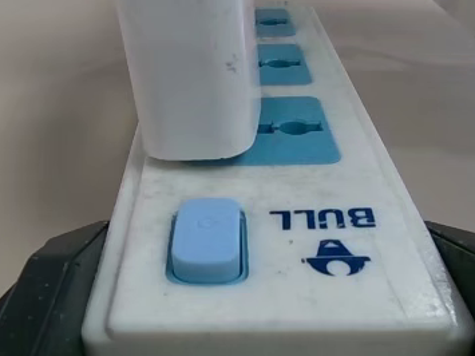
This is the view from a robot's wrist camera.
Tell me the distance between the power strip near (341, 313) and the small blue switch near (208, 236). (in inches) No need to be exact. Number only.
1
Wider than 0.94 inches? I mean the small blue switch near (208, 236).
No.
i need the depth for the small blue switch near (208, 236)
(in inches) No need to be exact. Number only.
3
How far off is the power strip near (341, 313) from whoever took this picture in inches? No need to be exact. Number only.
3
